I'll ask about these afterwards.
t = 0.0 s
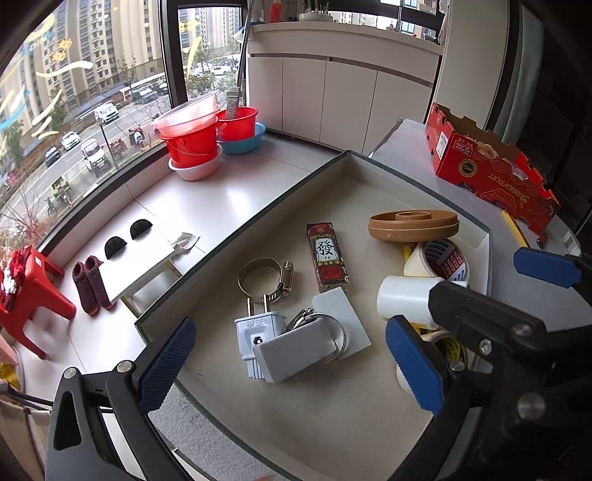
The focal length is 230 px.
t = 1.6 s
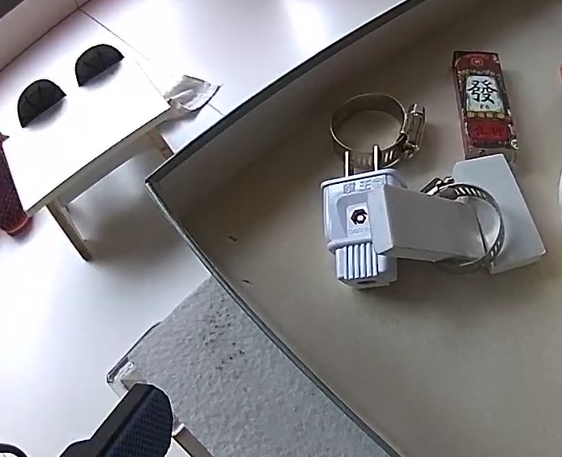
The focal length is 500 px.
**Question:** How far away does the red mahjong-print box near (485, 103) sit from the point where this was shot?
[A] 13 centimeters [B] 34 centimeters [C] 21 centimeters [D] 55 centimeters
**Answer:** C

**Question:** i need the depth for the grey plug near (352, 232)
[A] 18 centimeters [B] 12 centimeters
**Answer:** A

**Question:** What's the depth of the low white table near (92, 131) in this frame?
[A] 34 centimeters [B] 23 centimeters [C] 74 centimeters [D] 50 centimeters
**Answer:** C

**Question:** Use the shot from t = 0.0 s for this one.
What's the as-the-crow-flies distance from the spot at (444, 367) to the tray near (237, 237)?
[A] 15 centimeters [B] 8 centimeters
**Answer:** A

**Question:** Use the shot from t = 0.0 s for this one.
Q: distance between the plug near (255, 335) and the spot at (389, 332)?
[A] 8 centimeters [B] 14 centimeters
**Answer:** A

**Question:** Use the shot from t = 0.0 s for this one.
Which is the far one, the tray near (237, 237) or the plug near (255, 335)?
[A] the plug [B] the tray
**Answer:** B

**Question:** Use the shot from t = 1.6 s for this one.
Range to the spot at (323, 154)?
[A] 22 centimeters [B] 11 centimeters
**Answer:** A

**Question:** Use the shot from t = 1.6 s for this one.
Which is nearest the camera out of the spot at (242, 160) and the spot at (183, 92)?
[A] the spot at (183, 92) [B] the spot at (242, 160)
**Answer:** B

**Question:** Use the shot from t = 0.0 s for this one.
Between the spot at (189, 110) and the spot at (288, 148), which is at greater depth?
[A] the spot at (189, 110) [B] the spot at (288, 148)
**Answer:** B

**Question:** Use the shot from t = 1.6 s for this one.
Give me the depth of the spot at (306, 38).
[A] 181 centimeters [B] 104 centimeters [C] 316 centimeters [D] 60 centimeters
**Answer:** B

